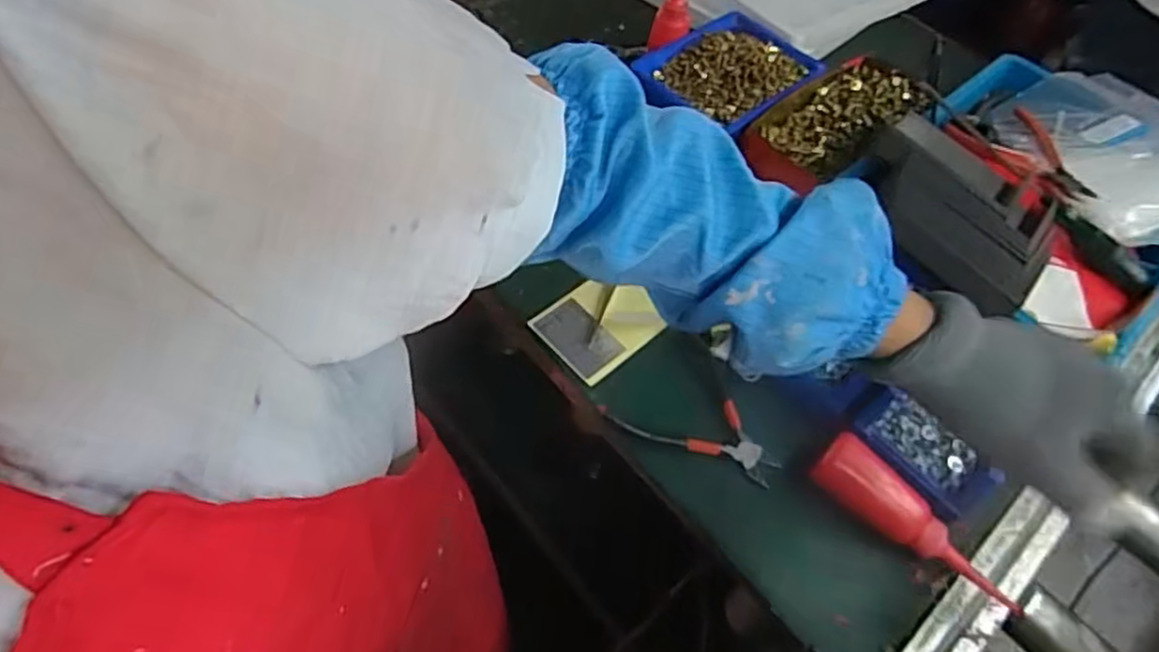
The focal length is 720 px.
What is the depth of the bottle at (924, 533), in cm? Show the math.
Endpoints: (823, 449), (1011, 613)
Physical size ≈ 19.3 cm
Size in the image = √((1011 - 823)² + (613 - 449)²) = 249 px
Depth = focal length · physical size / size in the image = 720 · 19.3 / 249 = 55.8 cm
